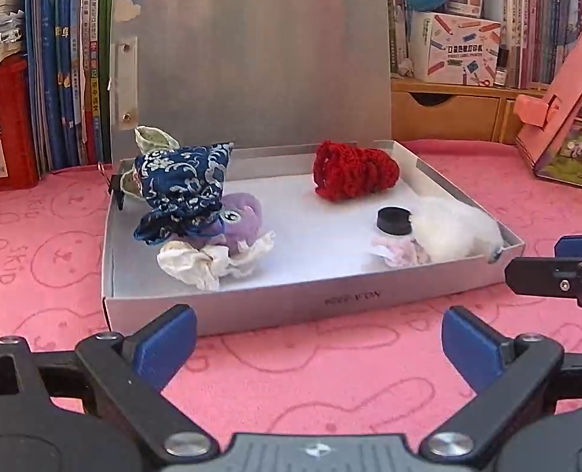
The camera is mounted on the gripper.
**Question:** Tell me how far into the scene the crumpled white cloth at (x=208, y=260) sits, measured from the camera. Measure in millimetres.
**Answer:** 282

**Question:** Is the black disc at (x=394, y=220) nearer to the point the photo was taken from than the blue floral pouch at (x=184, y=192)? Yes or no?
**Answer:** No

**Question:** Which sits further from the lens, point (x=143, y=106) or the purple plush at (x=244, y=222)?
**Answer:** point (x=143, y=106)

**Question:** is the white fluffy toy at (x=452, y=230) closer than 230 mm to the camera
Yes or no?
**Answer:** No

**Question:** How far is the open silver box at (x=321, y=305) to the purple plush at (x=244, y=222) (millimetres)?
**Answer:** 88

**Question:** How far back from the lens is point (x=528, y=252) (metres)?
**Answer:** 0.36

